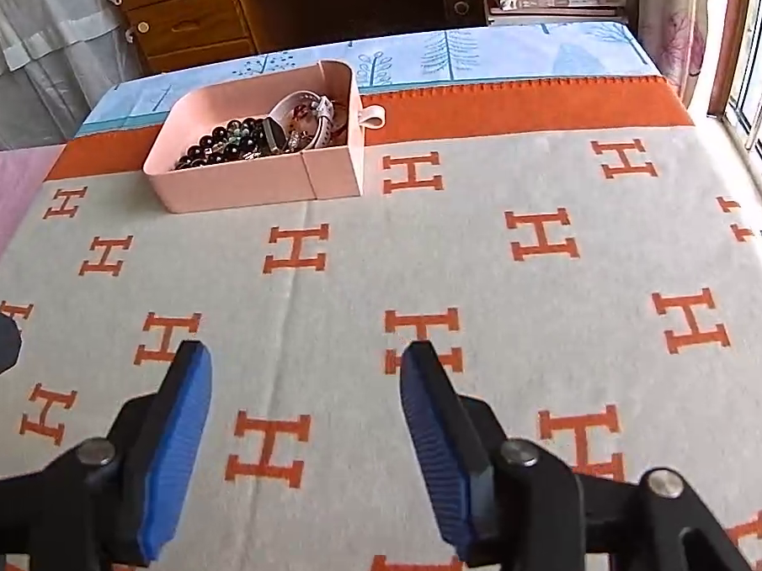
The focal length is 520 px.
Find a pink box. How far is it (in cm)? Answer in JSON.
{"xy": [314, 173], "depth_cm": 38.3}
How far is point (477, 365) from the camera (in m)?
0.275
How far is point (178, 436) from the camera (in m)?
0.090
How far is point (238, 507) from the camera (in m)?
0.251
